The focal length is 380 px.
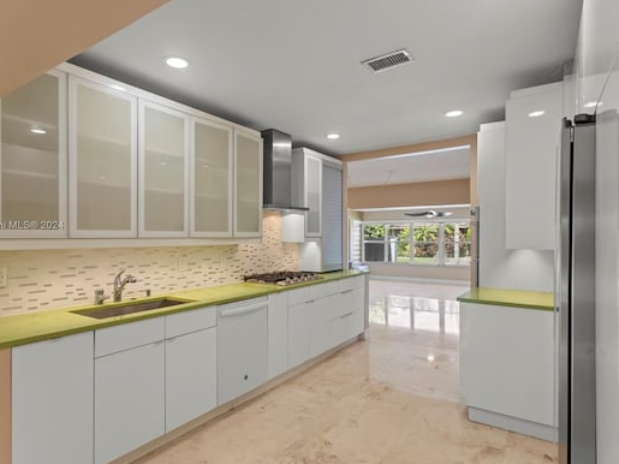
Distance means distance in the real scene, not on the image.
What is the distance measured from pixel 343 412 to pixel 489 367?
1.17 m

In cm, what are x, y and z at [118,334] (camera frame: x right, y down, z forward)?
(-114, 61, 223)

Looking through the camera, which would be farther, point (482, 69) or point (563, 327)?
point (482, 69)

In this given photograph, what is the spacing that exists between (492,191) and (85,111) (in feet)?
10.9

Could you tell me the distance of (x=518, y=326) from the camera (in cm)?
277

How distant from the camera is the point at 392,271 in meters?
11.2

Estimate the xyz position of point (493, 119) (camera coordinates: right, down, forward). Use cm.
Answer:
(178, -109, 374)

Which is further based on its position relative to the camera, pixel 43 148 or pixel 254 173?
pixel 254 173

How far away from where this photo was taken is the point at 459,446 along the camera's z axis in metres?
2.62

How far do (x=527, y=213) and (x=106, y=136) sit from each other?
118 inches

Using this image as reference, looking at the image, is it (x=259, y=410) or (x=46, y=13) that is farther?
(x=259, y=410)

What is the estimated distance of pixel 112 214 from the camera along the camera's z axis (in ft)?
8.17

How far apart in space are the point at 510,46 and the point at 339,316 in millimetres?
3113

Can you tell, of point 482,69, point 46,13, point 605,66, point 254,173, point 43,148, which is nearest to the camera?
point 605,66

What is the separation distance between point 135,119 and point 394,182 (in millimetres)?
7717

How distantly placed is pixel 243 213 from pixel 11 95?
1970 millimetres

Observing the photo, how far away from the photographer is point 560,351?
1.19 meters

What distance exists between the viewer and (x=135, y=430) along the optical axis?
7.59 feet

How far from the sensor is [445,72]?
268 cm

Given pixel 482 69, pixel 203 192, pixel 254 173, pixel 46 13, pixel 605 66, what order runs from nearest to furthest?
pixel 605 66
pixel 46 13
pixel 482 69
pixel 203 192
pixel 254 173

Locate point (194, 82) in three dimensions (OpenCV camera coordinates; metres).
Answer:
(-0.86, -1.12, 2.79)

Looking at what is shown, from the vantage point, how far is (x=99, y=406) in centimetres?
213

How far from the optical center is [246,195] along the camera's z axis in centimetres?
365
